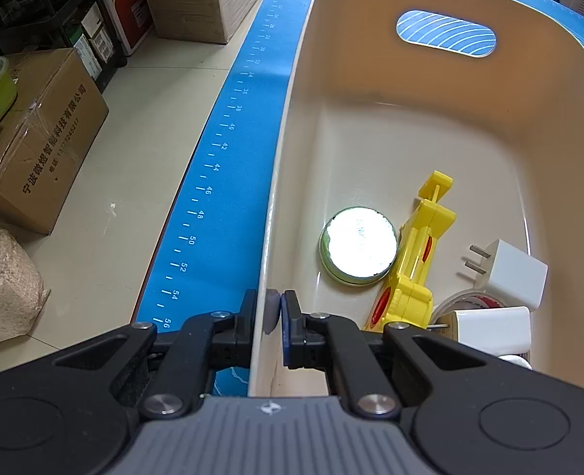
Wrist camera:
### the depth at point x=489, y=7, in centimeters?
19.1 cm

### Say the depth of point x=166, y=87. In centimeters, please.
88.8 cm

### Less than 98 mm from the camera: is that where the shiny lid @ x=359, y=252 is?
no

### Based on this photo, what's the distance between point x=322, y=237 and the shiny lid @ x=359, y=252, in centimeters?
2.5 cm

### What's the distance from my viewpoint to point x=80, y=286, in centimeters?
68.6 cm

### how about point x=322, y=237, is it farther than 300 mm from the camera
no

